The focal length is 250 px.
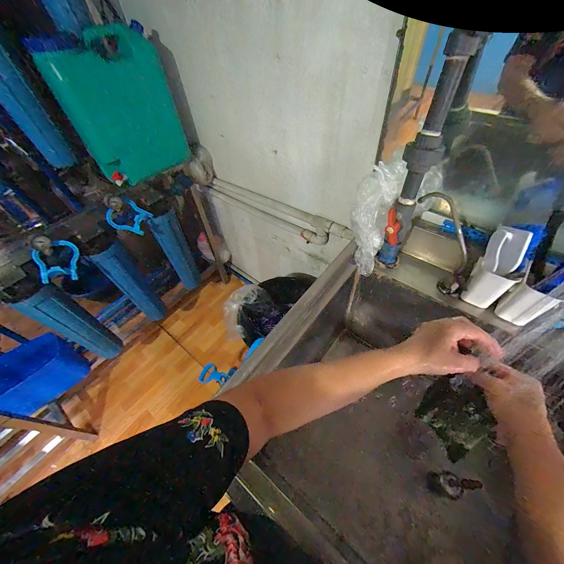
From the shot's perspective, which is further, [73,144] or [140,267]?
[140,267]

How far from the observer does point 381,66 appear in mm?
530

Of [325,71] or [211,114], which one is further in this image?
[211,114]

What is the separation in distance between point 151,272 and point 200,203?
0.433 m

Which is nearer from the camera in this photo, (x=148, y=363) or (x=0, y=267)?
(x=0, y=267)

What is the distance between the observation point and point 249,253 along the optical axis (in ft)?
4.810

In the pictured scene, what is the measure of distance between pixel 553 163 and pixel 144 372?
182.8 cm

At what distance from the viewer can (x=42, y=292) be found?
0.799 metres

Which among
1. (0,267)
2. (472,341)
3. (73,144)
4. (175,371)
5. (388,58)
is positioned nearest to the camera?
(472,341)

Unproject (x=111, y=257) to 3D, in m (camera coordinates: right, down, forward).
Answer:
(-0.677, -0.096, 1.009)

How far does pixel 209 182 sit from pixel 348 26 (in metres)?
0.814

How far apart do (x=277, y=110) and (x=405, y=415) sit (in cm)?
97.6

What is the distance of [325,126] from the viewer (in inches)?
27.52

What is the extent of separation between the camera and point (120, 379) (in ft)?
4.402

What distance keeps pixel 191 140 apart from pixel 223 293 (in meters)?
0.917

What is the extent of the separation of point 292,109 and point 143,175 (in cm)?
62.6

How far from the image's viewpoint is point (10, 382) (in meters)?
0.965

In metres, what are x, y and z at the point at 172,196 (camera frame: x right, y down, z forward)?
(-0.510, -0.399, 1.186)

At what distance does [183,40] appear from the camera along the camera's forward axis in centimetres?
81.6

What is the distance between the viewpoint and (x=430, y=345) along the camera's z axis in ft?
1.113

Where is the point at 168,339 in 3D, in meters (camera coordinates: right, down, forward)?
(-0.657, 0.333, 1.474)

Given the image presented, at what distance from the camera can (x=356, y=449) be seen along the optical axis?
0.728 metres

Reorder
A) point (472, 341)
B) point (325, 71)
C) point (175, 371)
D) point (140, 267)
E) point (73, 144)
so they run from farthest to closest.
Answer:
point (175, 371), point (140, 267), point (73, 144), point (325, 71), point (472, 341)
